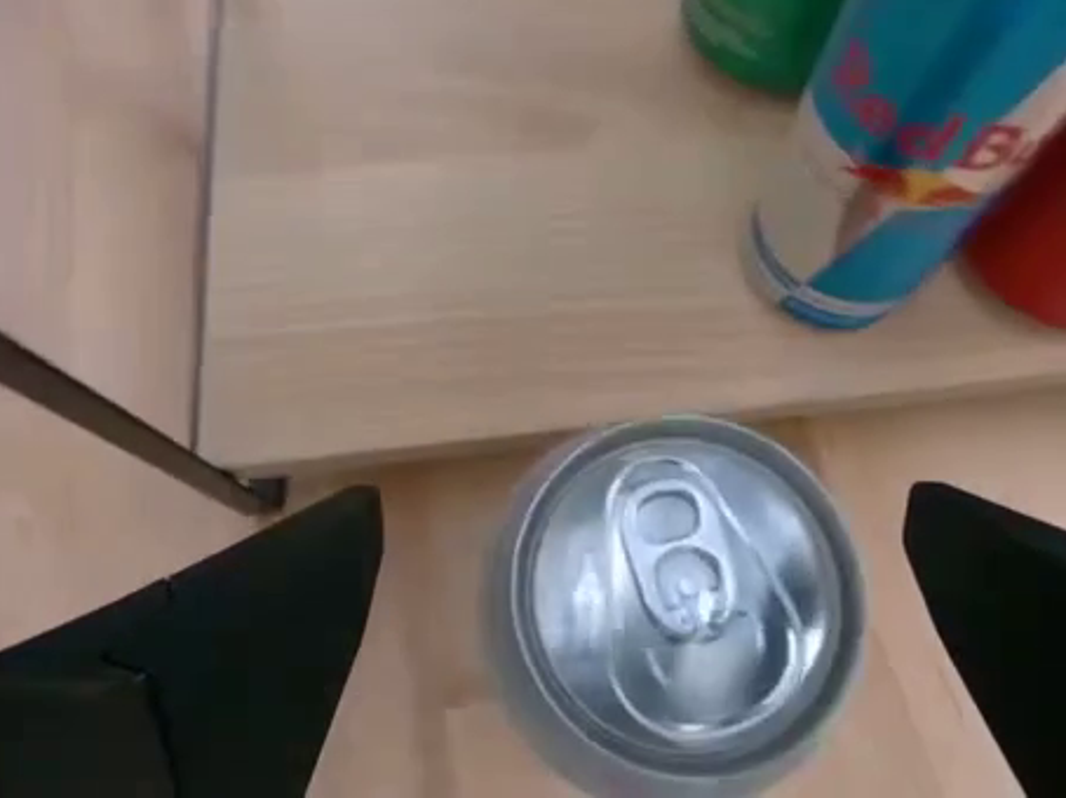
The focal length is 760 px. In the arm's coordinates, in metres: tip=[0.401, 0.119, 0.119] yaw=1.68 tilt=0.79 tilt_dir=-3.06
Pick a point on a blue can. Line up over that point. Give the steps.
Blue can: at (940, 144)
Where the gripper would land: (644, 534)
Error right in the image ≈ 0.061 m
Error up in the image ≈ 0.078 m
Image right, in the arm's axes = (cos(yaw), sin(yaw)) = (cos(1.68), sin(1.68)) = (-0.109, 0.994)
Image up, in the arm's axes = (-sin(yaw), cos(yaw)) = (-0.994, -0.109)
Move = error right * image right + error up * image up = 0.061 * (-0.109, 0.994) + 0.078 * (-0.994, -0.109) = (-0.084, 0.052) m
Target = tip + move = (0.401, 0.119) + (-0.084, 0.052) = (0.317, 0.171) m
Distance to move = sqrt((-0.084)^2 + 0.052^2) = 0.099 m
Lined up before the move (within 0.02 m)? 0.099 >= 0.02, so no
